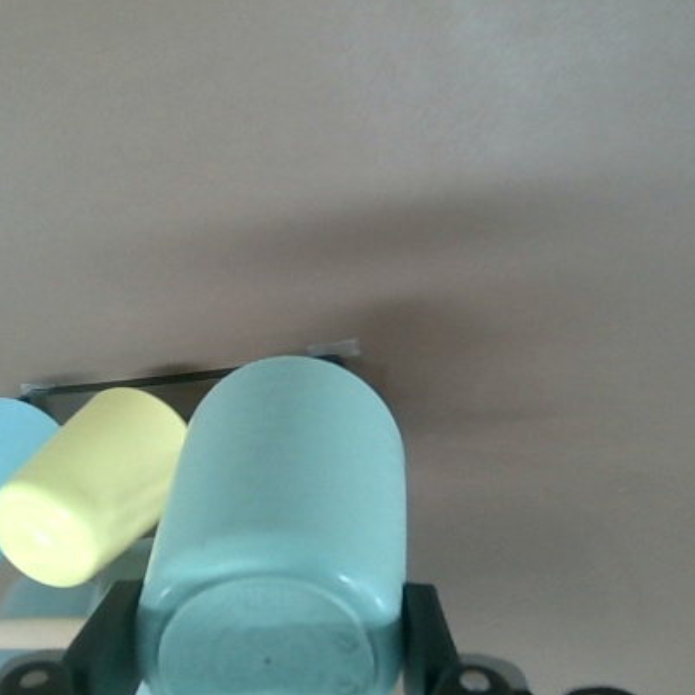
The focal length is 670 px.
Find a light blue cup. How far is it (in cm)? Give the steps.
Pixel: (270, 654)
Endpoints: (153, 550), (405, 564)
Size in pixels = √((405 − 153)² + (564 − 550)²) = 252 px
Real size ≈ 5.4 cm
Depth = focal length × real size / size in pixels = 670 × 5.4 / 252 = 14.4 cm
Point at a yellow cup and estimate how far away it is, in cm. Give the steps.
Pixel: (89, 491)
Endpoints: (18, 565), (173, 410)
Size in pixels = √((173 − 18)² + (565 − 410)²) = 219 px
Real size ≈ 10.1 cm
Depth = focal length × real size / size in pixels = 670 × 10.1 / 219 = 30.9 cm
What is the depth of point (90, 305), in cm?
43.3
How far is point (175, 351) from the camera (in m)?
0.433
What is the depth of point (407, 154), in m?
0.367
